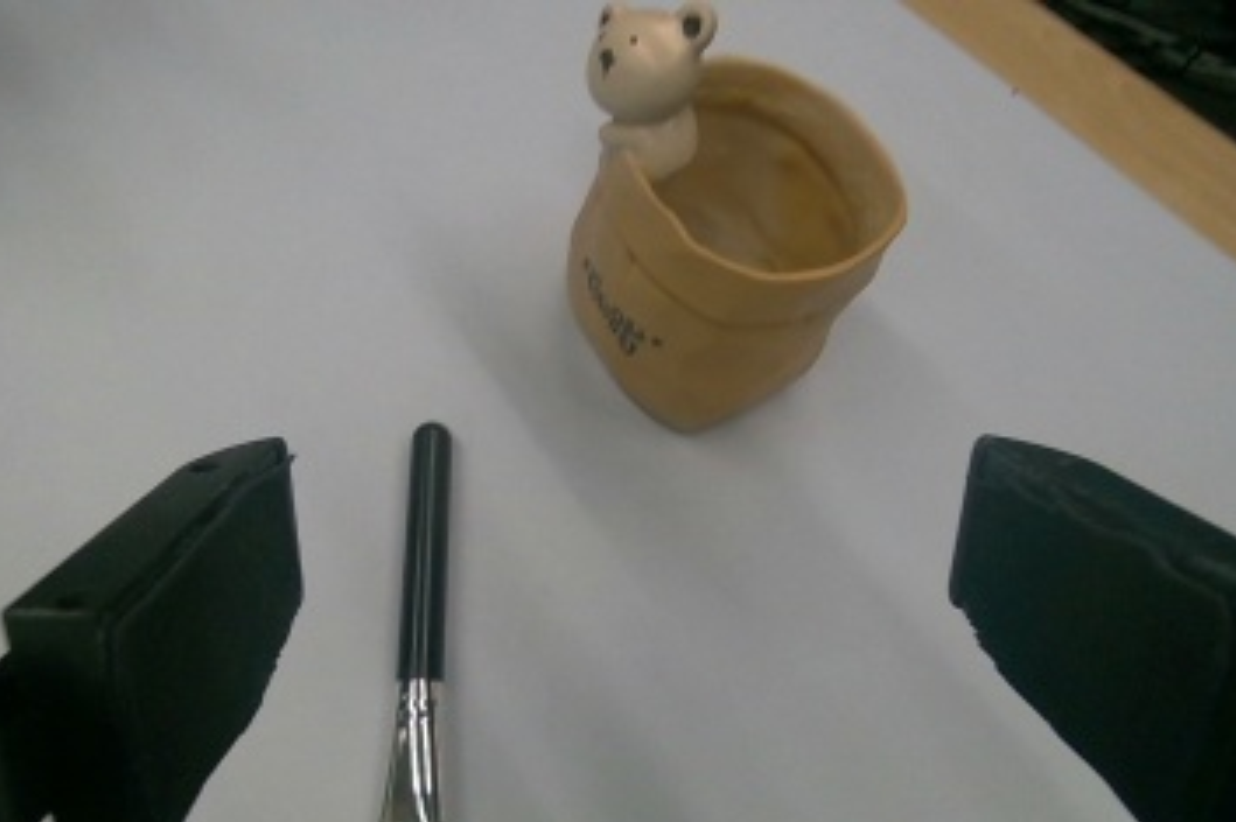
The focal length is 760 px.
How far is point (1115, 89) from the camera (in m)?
0.37
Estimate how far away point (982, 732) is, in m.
0.20
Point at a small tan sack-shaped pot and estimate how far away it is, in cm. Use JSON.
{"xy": [684, 316], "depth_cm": 19.2}
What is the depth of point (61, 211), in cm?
26.2
